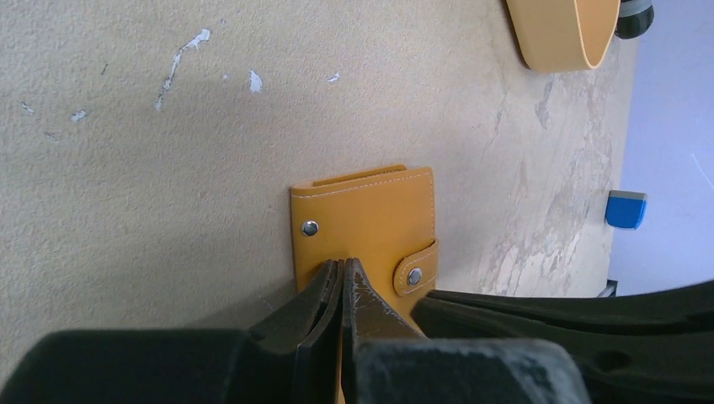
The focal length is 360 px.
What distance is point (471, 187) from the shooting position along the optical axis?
0.791ft

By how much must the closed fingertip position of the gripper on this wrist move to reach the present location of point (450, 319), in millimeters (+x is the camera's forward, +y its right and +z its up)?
(2, 44, -22)

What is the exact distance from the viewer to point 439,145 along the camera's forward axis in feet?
0.686

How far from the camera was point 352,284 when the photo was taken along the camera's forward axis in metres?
0.109

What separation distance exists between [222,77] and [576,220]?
43.0cm

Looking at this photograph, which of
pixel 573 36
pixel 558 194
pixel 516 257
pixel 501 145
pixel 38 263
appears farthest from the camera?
pixel 558 194

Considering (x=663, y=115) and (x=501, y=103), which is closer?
(x=501, y=103)

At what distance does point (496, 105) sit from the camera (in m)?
0.252

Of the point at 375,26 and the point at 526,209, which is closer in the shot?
the point at 375,26

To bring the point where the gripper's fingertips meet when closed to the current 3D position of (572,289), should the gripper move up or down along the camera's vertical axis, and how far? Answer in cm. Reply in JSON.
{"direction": "down", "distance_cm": 8.1}

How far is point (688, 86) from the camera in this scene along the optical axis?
510 millimetres

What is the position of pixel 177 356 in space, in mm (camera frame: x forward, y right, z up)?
(32, -16, -13)

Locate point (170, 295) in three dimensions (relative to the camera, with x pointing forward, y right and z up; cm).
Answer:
(11.6, -6.2, -2.9)

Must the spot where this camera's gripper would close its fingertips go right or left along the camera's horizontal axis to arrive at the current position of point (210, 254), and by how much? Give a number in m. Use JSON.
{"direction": "left", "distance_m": 0.044}

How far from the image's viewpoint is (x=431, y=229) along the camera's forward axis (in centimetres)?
19.1

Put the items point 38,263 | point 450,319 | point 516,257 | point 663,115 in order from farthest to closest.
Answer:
1. point 663,115
2. point 516,257
3. point 450,319
4. point 38,263

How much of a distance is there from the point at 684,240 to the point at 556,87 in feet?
1.279

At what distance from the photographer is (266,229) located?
0.451 feet

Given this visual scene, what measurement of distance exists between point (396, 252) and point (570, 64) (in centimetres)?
18.7

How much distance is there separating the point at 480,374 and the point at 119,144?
110 millimetres

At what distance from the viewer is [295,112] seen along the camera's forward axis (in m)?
0.140

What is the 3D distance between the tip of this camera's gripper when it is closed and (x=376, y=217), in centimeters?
3.0

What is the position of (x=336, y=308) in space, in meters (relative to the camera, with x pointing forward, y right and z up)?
(0.094, -0.007, -0.027)

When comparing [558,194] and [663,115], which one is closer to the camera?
[558,194]

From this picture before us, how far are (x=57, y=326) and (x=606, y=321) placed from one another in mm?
162

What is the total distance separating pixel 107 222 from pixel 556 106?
357mm

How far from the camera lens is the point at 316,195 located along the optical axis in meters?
0.144
